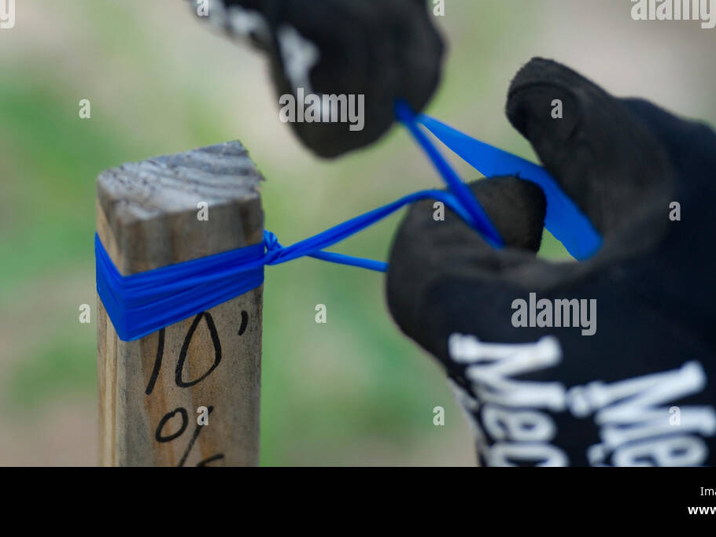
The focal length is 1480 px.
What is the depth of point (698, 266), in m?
0.309
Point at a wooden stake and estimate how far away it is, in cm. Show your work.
Pixel: (201, 349)
Edge pixels: (179, 464), (186, 153)
Apparent size = sqrt((186 - 179)^2 + (464 - 153)^2) = 311 px
Physical size: about 7.3 cm
Distance = focal length * physical size / apparent size = 1480 * 7.3 / 311 = 34.7 cm
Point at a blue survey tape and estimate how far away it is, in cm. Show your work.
Pixel: (250, 261)
Edge pixels: (103, 302), (549, 175)
Apparent size = sqrt((549 - 103)^2 + (302 - 175)^2) = 464 px
Physical size: about 10.6 cm
Distance = focal length * physical size / apparent size = 1480 * 10.6 / 464 = 33.8 cm
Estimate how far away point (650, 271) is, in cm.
30.7
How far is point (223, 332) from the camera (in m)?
0.346
